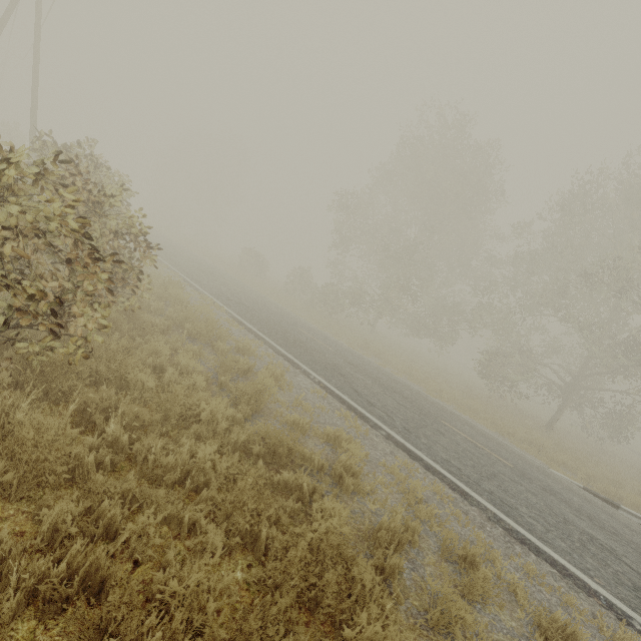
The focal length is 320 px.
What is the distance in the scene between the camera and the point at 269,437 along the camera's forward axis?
15.6 ft

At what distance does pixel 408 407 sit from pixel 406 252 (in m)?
14.6

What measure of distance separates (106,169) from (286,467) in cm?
963

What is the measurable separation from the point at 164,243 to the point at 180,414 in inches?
898

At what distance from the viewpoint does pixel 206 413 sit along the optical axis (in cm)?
473

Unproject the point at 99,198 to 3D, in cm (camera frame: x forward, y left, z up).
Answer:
(571, 393, 217)

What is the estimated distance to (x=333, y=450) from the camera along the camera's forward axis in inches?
236

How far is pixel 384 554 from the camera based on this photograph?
3.64m

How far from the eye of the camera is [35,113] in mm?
16047

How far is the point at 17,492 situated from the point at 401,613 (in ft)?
13.0

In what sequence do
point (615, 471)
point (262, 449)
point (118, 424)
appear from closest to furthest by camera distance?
point (118, 424)
point (262, 449)
point (615, 471)

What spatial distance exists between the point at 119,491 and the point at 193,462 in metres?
1.06

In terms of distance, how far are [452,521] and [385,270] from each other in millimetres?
19736

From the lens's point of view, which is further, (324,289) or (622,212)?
(324,289)

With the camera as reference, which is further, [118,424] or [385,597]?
[118,424]

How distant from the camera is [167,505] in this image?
3.14 m

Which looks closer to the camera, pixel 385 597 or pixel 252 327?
pixel 385 597

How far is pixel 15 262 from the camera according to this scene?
4.02m

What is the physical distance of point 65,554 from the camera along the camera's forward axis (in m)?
2.49

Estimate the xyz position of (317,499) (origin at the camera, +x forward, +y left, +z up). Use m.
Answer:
(4.12, 0.03, -2.30)

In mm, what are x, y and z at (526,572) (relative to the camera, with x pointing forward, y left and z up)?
(4973, -3193, -3908)

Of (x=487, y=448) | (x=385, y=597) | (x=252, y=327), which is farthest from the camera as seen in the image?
(x=252, y=327)
